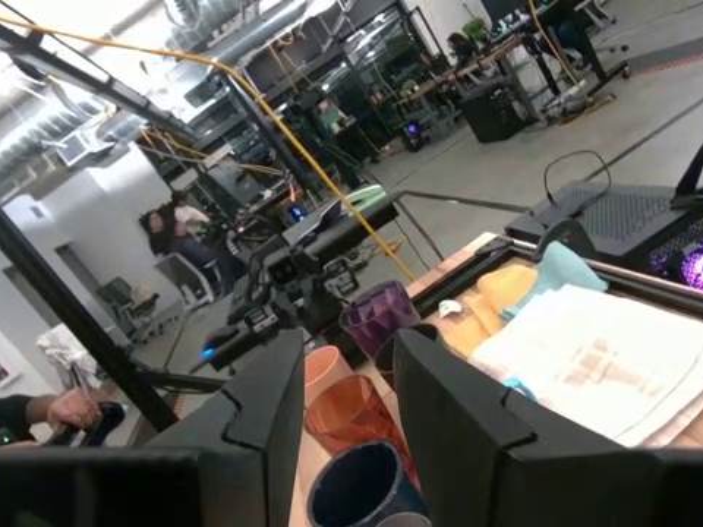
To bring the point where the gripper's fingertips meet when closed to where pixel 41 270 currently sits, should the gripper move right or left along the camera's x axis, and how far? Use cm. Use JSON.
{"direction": "left", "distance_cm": 52.1}

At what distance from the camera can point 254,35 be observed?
5193mm

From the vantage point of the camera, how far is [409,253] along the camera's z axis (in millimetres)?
3949

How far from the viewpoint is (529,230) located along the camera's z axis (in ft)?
4.776

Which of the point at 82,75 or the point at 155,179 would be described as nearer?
the point at 82,75

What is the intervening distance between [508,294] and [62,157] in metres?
5.003

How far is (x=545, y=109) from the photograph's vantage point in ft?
16.710

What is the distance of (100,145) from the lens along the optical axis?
4734mm

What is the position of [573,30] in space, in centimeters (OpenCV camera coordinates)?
(219.8, -232.9, 491.2)

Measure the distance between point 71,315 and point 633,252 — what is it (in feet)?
3.755

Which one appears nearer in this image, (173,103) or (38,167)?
(38,167)

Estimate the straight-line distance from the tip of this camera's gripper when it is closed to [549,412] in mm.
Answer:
48

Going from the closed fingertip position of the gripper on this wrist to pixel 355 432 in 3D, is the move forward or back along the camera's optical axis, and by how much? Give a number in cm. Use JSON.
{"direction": "forward", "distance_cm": 37.0}

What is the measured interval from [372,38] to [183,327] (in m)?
4.153

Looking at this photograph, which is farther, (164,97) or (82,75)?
(164,97)

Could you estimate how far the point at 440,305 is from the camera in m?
0.915

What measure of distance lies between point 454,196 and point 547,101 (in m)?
1.667

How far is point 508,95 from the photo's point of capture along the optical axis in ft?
17.530

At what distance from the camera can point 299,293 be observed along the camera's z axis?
74.1 centimetres

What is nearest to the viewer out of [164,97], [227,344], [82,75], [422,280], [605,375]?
[605,375]

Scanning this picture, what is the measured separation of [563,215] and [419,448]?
4.741 feet

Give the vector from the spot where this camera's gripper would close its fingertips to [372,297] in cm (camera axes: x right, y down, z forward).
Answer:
(2.5, 2.4, 49.6)

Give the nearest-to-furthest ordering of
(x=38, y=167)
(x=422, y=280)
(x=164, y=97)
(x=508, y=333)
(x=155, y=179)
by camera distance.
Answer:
(x=508, y=333), (x=422, y=280), (x=38, y=167), (x=164, y=97), (x=155, y=179)

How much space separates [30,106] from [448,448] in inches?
190.20

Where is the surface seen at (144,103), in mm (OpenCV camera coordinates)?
(-1753, -1354, 3851)

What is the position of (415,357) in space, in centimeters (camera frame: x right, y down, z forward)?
(1.2, 1.8, 9.2)

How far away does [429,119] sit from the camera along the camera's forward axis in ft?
21.159
